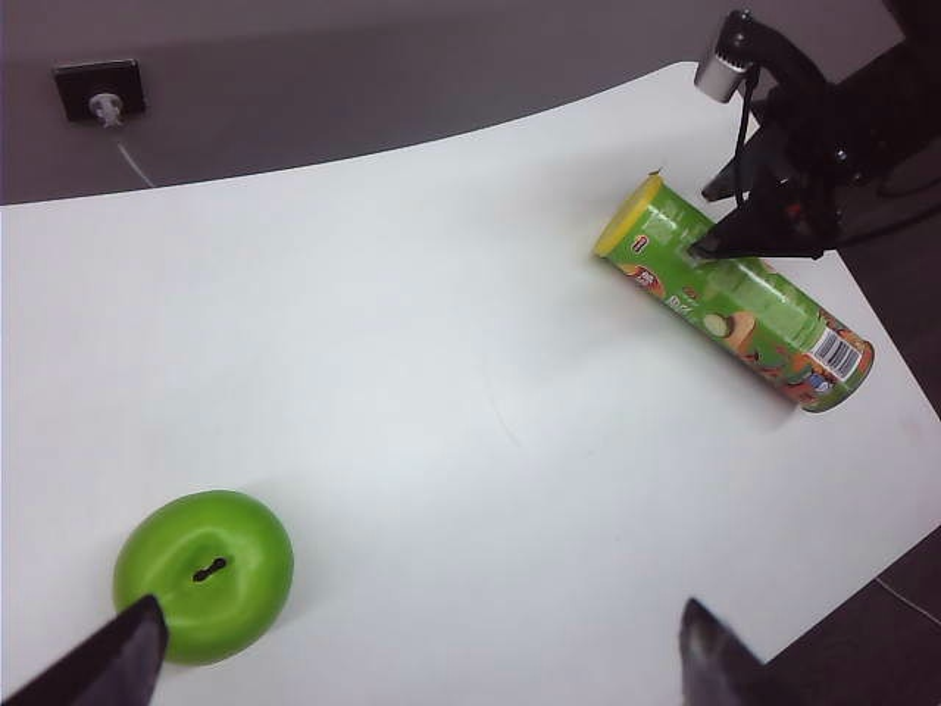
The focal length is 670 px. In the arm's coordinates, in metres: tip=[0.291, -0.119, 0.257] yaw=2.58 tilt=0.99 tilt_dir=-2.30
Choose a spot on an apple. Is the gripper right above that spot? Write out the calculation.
Apple: at (210, 555)
Where the gripper would land: (310, 668)
Error right in the picture ≈ -0.055 m
Error up in the picture ≈ 0.044 m
Picture right, in the arm's axes = (cos(yaw), sin(yaw)) = (cos(2.58), sin(2.58)) = (-0.846, 0.533)
Picture up, in the arm's axes = (-sin(yaw), cos(yaw)) = (-0.533, -0.846)
Move = error right * picture right + error up * picture up = -0.055 * (-0.846, 0.533) + 0.044 * (-0.533, -0.846) = (0.023, -0.067) m
Goal = tip + move = (0.291, -0.119) + (0.023, -0.067) = (0.314, -0.186) m
Distance to move = sqrt(0.023^2 + (-0.067)^2) = 0.071 m
Lined up (within 0.02 m)? 0.071 >= 0.02, so no
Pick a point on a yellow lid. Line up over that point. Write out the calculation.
Yellow lid: at (635, 205)
Where the gripper would land: (310, 668)
Error right in the picture ≈ 0.179 m
Error up in the picture ≈ 0.299 m
Picture right, in the arm's axes = (cos(yaw), sin(yaw)) = (cos(2.58), sin(2.58)) = (-0.846, 0.533)
Picture up, in the arm's axes = (-sin(yaw), cos(yaw)) = (-0.533, -0.846)
Move = error right * picture right + error up * picture up = 0.179 * (-0.846, 0.533) + 0.299 * (-0.533, -0.846) = (-0.311, -0.158) m
Goal = tip + move = (0.291, -0.119) + (-0.311, -0.158) = (-0.020, -0.277) m
Distance to move = sqrt((-0.311)^2 + (-0.158)^2) = 0.349 m
Lined up already (within 0.02 m)? 0.349 >= 0.02, so no
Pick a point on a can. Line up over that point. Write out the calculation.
Can: at (737, 300)
Where the gripper would land: (310, 668)
Error right in the picture ≈ 0.259 m
Error up in the picture ≈ 0.243 m
Picture right, in the arm's axes = (cos(yaw), sin(yaw)) = (cos(2.58), sin(2.58)) = (-0.846, 0.533)
Picture up, in the arm's axes = (-sin(yaw), cos(yaw)) = (-0.533, -0.846)
Move = error right * picture right + error up * picture up = 0.259 * (-0.846, 0.533) + 0.243 * (-0.533, -0.846) = (-0.349, -0.068) m
Goal = tip + move = (0.291, -0.119) + (-0.349, -0.068) = (-0.058, -0.187) m
Distance to move = sqrt((-0.349)^2 + (-0.068)^2) = 0.356 m
Lined up already (within 0.02 m)? 0.356 >= 0.02, so no
